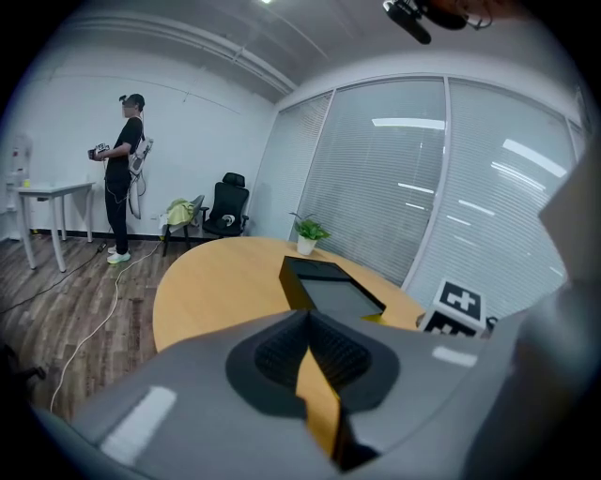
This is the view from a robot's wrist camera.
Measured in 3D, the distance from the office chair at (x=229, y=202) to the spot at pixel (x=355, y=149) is 1.76 m.
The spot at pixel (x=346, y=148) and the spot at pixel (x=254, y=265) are 1.15 m apart.
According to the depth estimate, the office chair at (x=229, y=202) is 1.90 m from the camera.
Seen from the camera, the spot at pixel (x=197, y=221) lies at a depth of 1.65 m.
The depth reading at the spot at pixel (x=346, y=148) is 1.03 m.
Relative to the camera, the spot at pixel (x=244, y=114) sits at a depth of 1.64 m.
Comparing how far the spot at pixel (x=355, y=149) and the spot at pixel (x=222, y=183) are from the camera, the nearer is the spot at pixel (x=355, y=149).
